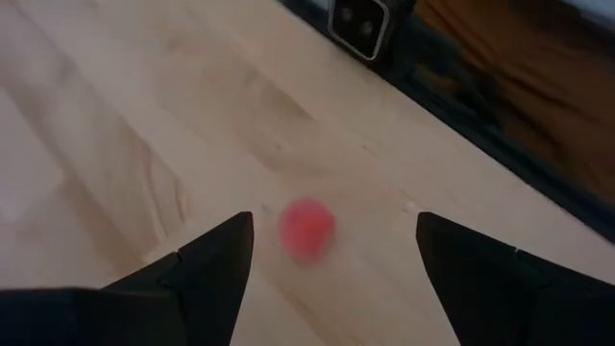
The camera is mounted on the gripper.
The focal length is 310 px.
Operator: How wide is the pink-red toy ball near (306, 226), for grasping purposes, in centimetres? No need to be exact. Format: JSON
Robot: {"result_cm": 3}
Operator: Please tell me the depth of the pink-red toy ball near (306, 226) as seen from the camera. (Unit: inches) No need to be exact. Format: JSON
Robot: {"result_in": 7}
